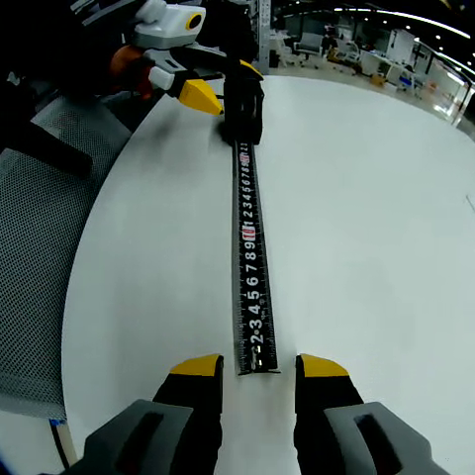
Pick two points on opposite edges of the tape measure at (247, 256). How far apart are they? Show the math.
Physical size ≈ 2.4 cm
Edge pixels: (233, 258), (265, 255)
Size in pixels = sqrt((265 - 233)^2 + (258 - 255)^2) = 32 px
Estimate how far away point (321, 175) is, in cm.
21.1
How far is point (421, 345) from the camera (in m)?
0.13
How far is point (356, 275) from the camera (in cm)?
16.0
